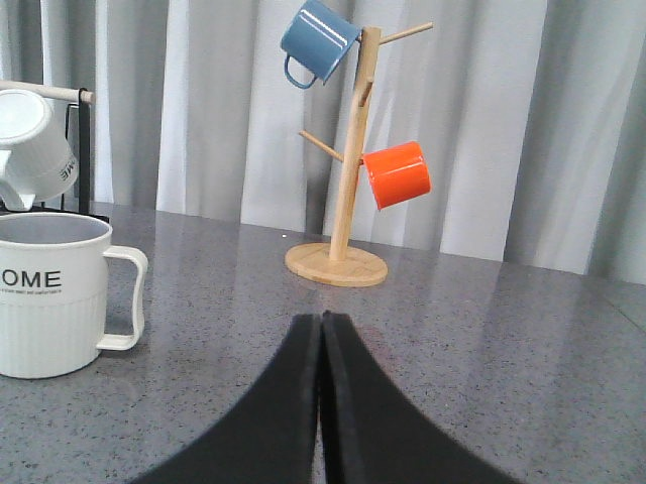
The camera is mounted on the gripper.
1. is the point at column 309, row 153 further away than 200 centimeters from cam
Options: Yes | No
No
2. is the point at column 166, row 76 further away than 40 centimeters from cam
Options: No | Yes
Yes
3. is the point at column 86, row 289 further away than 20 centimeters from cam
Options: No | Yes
Yes
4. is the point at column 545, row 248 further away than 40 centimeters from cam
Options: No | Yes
Yes
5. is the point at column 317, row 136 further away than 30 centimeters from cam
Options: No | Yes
Yes
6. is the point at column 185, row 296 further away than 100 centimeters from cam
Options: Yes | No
No
